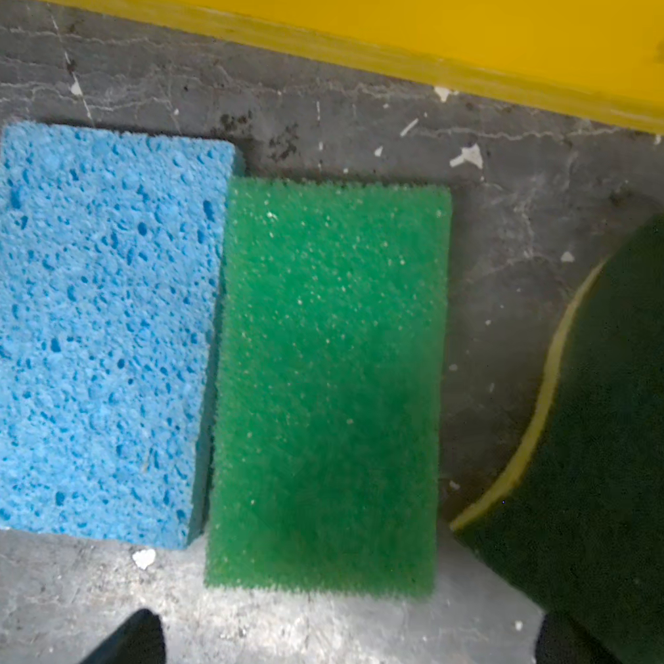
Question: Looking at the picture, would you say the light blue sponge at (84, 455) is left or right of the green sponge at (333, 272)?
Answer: left

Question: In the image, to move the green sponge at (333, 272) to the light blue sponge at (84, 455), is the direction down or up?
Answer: down

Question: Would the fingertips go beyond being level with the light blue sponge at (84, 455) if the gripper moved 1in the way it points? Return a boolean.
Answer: false

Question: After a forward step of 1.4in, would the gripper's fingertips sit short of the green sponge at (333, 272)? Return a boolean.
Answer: true

